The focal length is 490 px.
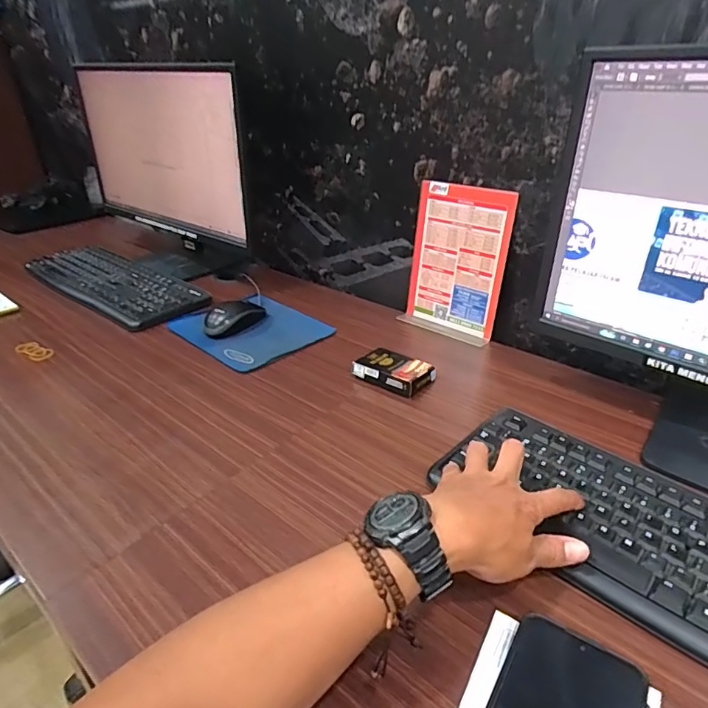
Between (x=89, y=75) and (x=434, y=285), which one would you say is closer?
(x=434, y=285)

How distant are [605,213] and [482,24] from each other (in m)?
0.299

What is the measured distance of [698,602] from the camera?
1.139 ft

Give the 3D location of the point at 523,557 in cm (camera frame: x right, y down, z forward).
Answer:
(11.9, 14.3, 34.5)

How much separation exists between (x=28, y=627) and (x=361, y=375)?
112.3 centimetres

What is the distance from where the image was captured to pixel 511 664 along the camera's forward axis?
31.9 cm

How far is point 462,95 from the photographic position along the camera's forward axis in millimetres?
657

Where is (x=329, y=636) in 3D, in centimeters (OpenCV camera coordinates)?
(-1.4, 15.7, 27.5)

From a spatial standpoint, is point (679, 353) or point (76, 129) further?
point (76, 129)

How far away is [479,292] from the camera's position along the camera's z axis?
72.4 cm

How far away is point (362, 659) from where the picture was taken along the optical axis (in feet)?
1.107

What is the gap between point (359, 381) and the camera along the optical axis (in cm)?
64.5

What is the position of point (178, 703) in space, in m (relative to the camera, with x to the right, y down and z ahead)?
(-0.086, 0.172, 0.244)

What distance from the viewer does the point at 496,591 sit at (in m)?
0.379

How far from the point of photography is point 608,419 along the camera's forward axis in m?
0.571

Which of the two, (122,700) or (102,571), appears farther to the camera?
(102,571)

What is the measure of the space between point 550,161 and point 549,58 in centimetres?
11.2

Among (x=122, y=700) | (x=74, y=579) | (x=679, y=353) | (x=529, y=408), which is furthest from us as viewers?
(x=529, y=408)

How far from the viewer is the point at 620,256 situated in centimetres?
50.2

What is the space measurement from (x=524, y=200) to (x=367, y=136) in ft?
0.918

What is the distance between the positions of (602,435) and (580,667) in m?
0.285

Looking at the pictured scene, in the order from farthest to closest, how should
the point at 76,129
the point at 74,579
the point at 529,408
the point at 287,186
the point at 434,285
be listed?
1. the point at 76,129
2. the point at 287,186
3. the point at 434,285
4. the point at 529,408
5. the point at 74,579

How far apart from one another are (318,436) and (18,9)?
1.593 meters
